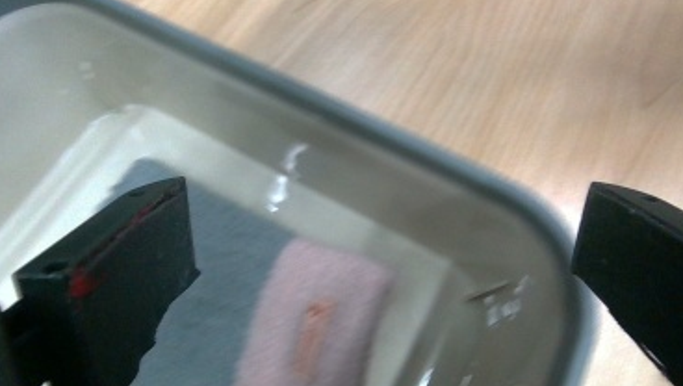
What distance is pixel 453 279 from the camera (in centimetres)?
20.6

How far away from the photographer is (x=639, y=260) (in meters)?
0.072

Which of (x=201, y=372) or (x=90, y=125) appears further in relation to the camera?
(x=90, y=125)

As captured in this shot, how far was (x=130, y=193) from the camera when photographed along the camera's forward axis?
0.081m

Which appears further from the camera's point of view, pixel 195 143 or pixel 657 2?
pixel 657 2

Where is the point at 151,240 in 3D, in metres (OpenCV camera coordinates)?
(-0.035, 0.009, 0.074)

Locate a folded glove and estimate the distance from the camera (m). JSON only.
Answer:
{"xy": [314, 329], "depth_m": 0.200}

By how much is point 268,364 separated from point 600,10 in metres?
0.300

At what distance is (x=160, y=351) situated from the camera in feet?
0.653

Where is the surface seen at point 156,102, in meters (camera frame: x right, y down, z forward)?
(-0.107, -0.052, 0.233)

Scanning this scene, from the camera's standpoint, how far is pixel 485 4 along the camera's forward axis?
268 mm

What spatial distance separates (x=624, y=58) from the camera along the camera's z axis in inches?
9.81

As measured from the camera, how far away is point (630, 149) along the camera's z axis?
22.8 cm

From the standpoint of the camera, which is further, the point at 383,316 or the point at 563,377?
the point at 383,316

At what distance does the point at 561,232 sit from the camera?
124mm

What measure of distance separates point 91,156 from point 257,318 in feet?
0.457

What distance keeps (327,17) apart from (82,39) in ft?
0.479

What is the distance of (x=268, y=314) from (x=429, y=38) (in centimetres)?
19.7
